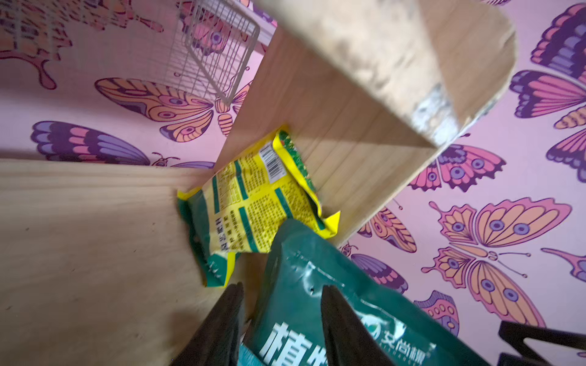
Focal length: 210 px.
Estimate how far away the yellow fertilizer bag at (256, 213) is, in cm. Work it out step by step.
Actual size ≈ 13.6 cm
Edge pixels: (194, 253), (310, 179)
Apparent size = sqrt((310 - 194)^2 + (253 - 179)^2) = 138 px
Distance from the camera = focal length * actual size / apparent size = 210 * 13.6 / 138 = 20.7 cm
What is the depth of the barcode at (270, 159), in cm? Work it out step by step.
Actual size ≈ 3.5 cm
Edge pixels: (265, 144), (278, 178)
Apparent size = sqrt((278 - 265)^2 + (178 - 144)^2) = 36 px
Distance from the camera = focal length * actual size / apparent size = 210 * 3.5 / 36 = 20.4 cm
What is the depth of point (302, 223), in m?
0.174
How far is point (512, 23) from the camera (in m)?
0.111
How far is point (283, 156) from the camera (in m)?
0.189
